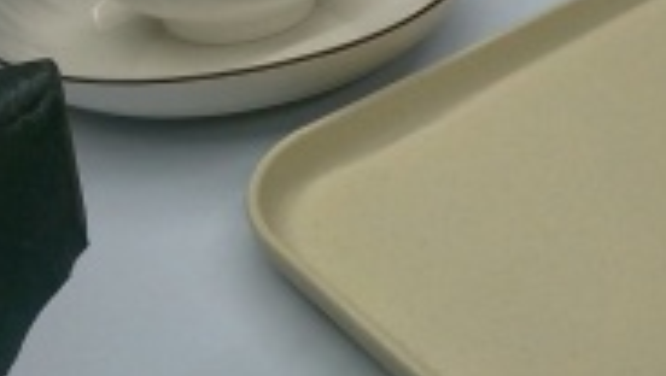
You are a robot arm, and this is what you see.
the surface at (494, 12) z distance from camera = 28.9 centimeters.
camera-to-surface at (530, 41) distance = 25.2 centimeters.
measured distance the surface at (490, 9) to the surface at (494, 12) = 0.5 centimeters.
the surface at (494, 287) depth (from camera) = 17.3 centimeters.
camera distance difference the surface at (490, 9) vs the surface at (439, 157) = 7.7 centimeters.
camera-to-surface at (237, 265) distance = 19.4 centimeters.
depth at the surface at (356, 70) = 22.9 centimeters.
